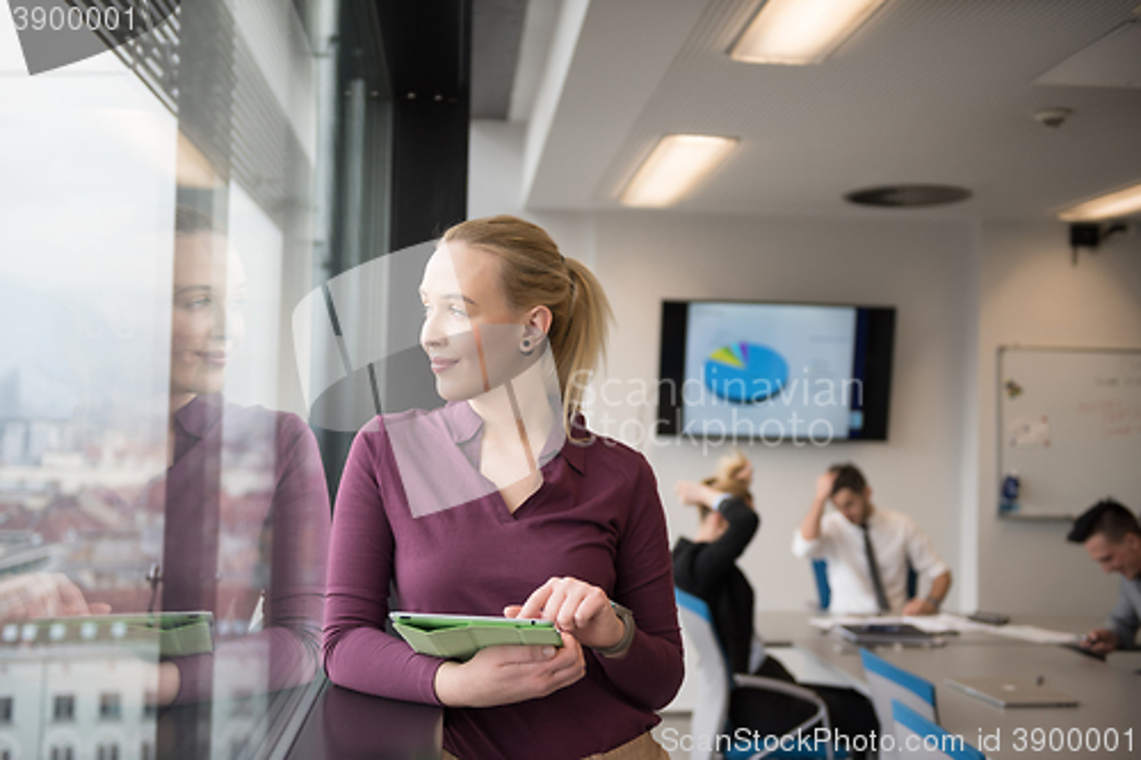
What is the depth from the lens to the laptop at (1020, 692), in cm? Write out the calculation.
Edges: (951, 687), (1078, 702)
True size across the view ≈ 37.3 cm
Apparent size = √((1078 − 951)² + (702 − 687)²) = 128 px
Focal length ≈ 860 px
Depth = focal length × true size ÷ apparent size = 860 × 37.3 ÷ 128 = 250.6 cm
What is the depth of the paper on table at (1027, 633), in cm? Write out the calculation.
Edges: (992, 627), (1074, 641)
True size across the view ≈ 32.8 cm
Apparent size = √((1074 − 992)² + (641 − 627)²) = 83 px
Depth = focal length × true size ÷ apparent size = 860 × 32.8 ÷ 83 = 339.9 cm
